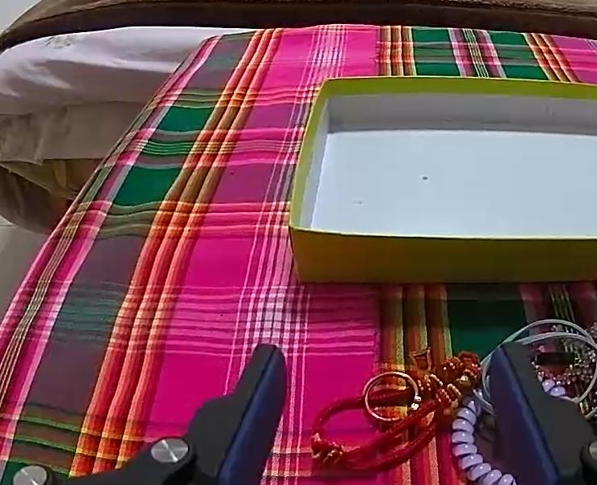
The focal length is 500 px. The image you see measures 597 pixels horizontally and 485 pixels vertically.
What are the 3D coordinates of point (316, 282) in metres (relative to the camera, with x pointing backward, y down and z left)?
(-0.234, 0.019, -0.008)

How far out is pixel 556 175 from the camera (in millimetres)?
266

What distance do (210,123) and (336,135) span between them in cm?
9.6

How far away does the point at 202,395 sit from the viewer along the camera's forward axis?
0.198 m

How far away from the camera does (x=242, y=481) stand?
8.1 cm

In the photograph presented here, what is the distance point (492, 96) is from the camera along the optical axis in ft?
0.990

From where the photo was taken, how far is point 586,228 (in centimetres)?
23.4

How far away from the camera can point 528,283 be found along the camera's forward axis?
21.7 centimetres

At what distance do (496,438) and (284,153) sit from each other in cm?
21.4

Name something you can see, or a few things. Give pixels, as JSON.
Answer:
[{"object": "red cord bracelet", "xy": [384, 417]}]

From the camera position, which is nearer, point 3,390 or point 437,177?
point 3,390

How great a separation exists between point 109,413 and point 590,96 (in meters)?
0.344

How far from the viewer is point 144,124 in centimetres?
35.5

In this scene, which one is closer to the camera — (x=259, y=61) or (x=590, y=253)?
(x=590, y=253)

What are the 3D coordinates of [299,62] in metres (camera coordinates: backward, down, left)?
(-0.410, -0.156, 0.003)

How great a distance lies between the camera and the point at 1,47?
64.6cm

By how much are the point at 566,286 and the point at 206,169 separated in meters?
0.222

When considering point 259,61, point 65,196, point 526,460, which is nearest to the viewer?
point 526,460
